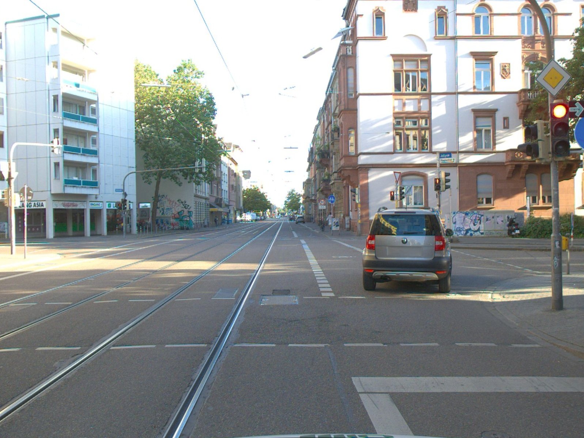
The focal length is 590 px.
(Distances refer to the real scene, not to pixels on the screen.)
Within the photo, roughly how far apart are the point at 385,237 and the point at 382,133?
31493 millimetres

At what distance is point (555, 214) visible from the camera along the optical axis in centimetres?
4198

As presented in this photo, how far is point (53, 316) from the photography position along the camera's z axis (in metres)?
9.68

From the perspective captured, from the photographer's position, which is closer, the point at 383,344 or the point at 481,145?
the point at 383,344

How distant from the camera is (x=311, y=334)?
308 inches

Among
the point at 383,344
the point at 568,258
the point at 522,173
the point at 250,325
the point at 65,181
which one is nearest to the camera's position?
the point at 383,344

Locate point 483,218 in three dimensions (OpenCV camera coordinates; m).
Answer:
(12.38, -0.07, 37.59)

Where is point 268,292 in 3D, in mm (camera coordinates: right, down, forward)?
(-472, 1399, 11852)

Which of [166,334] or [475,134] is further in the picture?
[475,134]

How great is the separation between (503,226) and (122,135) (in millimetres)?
39658

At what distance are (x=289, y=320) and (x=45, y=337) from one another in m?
3.33

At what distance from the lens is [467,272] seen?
1564cm

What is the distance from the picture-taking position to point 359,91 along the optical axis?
42059 mm

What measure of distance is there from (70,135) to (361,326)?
51.3 m

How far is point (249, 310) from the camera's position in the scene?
31.8 ft

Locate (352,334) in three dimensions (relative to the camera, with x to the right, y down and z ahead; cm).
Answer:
(80, 145, 771)

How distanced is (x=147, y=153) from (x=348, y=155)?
41091mm

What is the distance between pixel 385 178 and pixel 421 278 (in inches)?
1230

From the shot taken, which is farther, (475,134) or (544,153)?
(475,134)

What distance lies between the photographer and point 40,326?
882cm

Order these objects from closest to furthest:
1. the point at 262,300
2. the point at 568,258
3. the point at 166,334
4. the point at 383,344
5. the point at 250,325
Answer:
the point at 383,344
the point at 166,334
the point at 250,325
the point at 262,300
the point at 568,258

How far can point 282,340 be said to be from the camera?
7.45m

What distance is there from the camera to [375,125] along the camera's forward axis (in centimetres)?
4201
